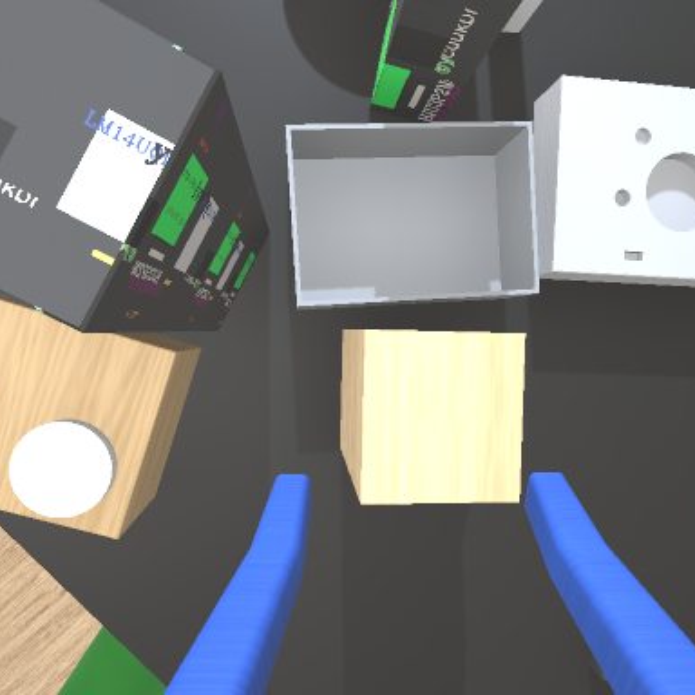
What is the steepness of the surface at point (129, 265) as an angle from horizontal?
89°
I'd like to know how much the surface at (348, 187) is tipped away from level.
0°
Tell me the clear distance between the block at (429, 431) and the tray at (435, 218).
0.011m
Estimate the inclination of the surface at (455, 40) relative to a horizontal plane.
90°
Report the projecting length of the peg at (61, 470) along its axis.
0.006m
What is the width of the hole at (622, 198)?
0.008m
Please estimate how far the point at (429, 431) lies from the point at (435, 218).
0.132m
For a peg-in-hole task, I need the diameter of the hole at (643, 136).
0.008m
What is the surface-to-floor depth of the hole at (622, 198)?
0.006m
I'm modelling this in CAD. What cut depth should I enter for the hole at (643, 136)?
0.003m
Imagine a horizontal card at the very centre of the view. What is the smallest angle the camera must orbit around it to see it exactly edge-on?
84°
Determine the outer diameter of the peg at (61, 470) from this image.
0.037m
